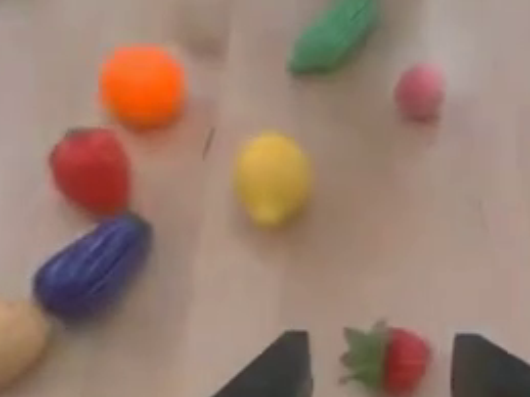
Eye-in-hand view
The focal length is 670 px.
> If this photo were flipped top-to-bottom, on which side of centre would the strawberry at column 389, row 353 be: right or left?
Right.
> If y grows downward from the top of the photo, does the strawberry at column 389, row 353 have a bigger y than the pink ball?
Yes.
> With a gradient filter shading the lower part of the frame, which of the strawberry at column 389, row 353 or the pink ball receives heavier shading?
The strawberry.
